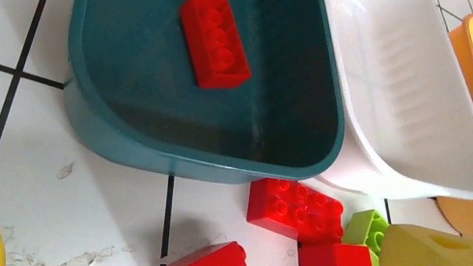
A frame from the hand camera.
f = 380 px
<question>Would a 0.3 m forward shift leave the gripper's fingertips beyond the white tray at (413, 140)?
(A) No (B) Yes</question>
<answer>B</answer>
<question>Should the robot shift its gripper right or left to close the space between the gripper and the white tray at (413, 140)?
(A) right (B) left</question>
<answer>A</answer>
